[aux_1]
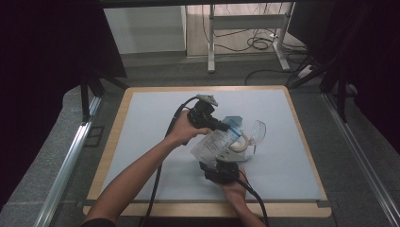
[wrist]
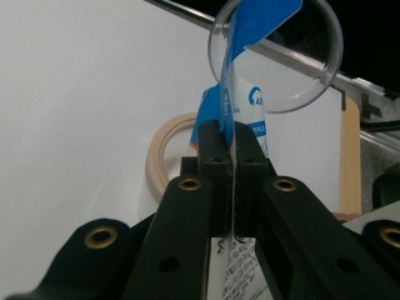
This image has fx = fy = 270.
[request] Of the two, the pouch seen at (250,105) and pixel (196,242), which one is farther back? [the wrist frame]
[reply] the pouch seen at (250,105)
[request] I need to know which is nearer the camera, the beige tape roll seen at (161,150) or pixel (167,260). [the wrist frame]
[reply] pixel (167,260)
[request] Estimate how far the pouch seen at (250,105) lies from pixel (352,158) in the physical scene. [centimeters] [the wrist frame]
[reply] 29.4 centimeters
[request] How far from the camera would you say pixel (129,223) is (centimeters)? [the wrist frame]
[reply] 23.5 centimeters
